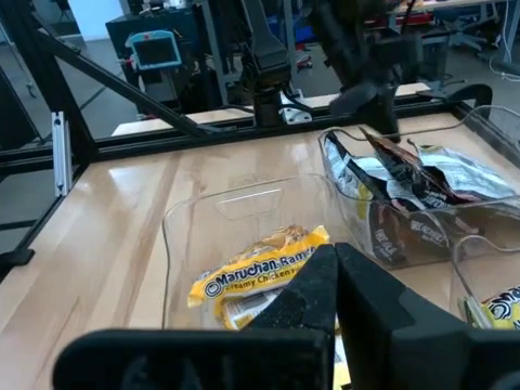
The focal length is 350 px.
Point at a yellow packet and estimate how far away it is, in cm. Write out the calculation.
Position in the image: (260, 270)
Opposite edges: (196, 306), (326, 232)
Size in the image = sqrt((326 - 196)^2 + (306 - 232)^2) = 150 px
Actual size: about 12.4 cm
Depth = focal length * actual size / size in the image = 350 * 12.4 / 150 = 28.9 cm
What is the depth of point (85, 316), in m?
0.37
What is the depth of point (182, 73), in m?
2.74
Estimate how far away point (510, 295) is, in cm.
25.7
